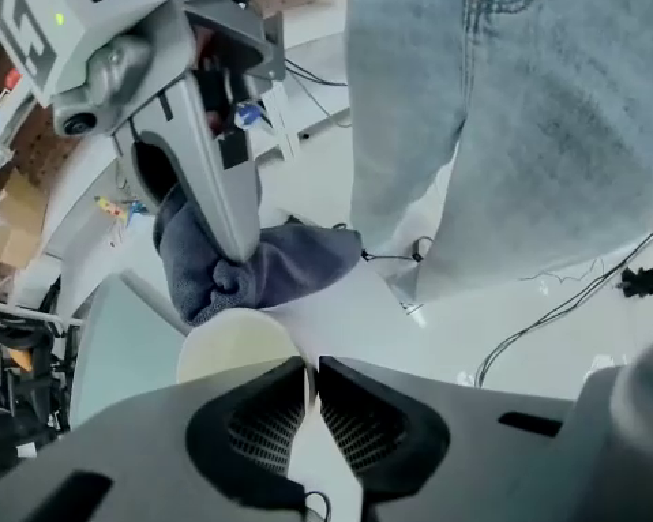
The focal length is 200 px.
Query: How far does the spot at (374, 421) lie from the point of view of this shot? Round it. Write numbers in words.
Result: Six centimetres
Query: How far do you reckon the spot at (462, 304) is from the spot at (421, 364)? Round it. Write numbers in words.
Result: Ninety-three centimetres
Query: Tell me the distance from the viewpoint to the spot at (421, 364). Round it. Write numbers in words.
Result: Sixteen centimetres
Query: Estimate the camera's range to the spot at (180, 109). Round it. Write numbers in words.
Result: Five centimetres
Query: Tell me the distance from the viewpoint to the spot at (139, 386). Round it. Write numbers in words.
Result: Seventeen centimetres
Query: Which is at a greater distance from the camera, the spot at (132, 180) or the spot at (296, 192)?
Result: The spot at (296, 192)
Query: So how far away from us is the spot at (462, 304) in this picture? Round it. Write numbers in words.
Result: Eighty-nine centimetres
